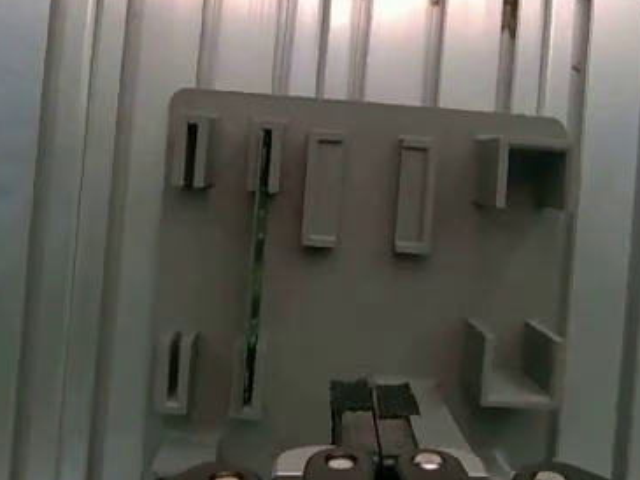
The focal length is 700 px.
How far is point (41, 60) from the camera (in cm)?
36.3
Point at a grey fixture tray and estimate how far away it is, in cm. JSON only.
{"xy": [411, 267], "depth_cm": 36.0}
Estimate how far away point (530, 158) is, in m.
0.359
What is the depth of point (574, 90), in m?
0.377
